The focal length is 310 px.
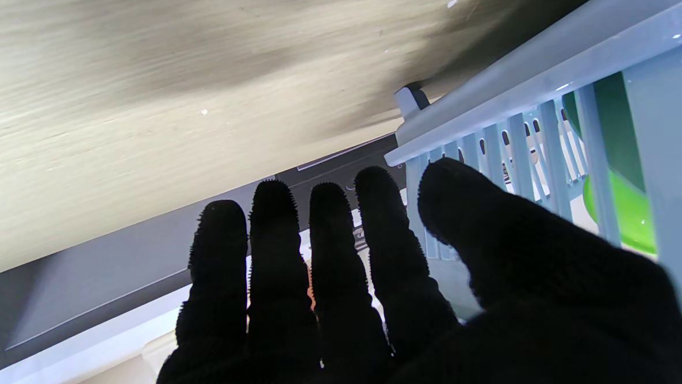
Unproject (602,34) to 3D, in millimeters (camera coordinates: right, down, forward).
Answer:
(118, -71, 142)

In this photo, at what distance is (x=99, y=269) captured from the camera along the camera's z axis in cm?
45.7

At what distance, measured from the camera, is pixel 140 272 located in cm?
47.3

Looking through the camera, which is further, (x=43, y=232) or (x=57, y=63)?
(x=43, y=232)

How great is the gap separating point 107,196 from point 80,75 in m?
0.196

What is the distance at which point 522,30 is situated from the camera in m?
0.275

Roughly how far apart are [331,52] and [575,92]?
5.05 inches

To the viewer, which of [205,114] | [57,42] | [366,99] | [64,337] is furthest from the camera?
[64,337]

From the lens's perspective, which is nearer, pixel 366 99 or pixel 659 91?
pixel 659 91

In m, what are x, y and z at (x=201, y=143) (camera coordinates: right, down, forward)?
(-0.105, -0.037, 0.235)

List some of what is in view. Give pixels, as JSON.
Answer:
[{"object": "green dish", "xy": [620, 213]}]

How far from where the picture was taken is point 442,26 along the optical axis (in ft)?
0.669

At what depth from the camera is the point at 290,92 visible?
0.693 feet

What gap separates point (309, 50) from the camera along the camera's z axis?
0.166m

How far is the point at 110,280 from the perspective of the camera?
46.2 centimetres

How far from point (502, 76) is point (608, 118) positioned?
5.9 centimetres

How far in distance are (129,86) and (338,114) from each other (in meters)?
0.193

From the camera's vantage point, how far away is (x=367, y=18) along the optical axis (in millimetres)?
158
